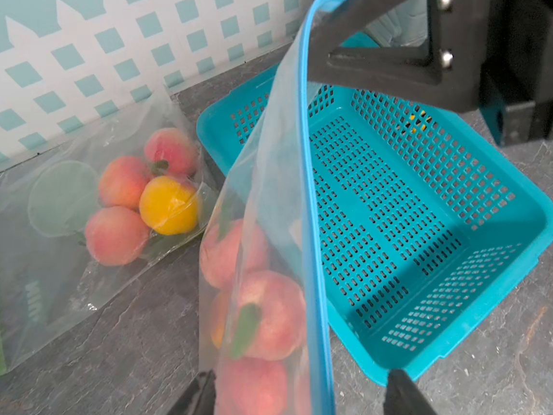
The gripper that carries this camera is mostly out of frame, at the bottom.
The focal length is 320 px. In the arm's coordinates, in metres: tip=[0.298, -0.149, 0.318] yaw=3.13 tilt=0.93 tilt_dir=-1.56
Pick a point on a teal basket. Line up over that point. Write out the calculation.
Teal basket: pixel (440, 225)
Spot straight below the gripper: (305, 382)
Gap right in the picture ≈ 0.187 m
Gap up in the picture ≈ 0.180 m
Picture right, in the arm's axes = (cos(yaw), sin(yaw)) = (cos(3.13), sin(3.13)) = (-1.000, 0.012)
Picture up, in the arm's axes = (-sin(yaw), cos(yaw)) = (-0.012, -1.000)
Move = gap right × picture right + gap up × picture up = 0.187 × (-1.000, 0.012) + 0.180 × (-0.012, -1.000) = (-0.189, -0.178) m
Goal = tip + move = (0.298, -0.149) + (-0.189, -0.178) = (0.109, -0.327) m
Distance to move = √((-0.189)² + (-0.178)²) = 0.260 m
Lined up already (within 0.02 m)? 0.260 ≥ 0.02, so no
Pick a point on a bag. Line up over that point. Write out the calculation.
Bag: pixel (101, 223)
Spot straight below the gripper: (305, 382)
Gap right in the picture ≈ -0.242 m
Gap up in the picture ≈ 0.160 m
Picture right, in the arm's axes = (cos(yaw), sin(yaw)) = (cos(3.13), sin(3.13)) = (-1.000, 0.012)
Picture up, in the arm's axes = (-sin(yaw), cos(yaw)) = (-0.012, -1.000)
Move = gap right × picture right + gap up × picture up = -0.242 × (-1.000, 0.012) + 0.160 × (-0.012, -1.000) = (0.240, -0.163) m
Goal = tip + move = (0.298, -0.149) + (0.240, -0.163) = (0.538, -0.312) m
Distance to move = √(0.240² + (-0.163)²) = 0.290 m
Lined up already (within 0.02 m)? 0.290 ≥ 0.02, so no
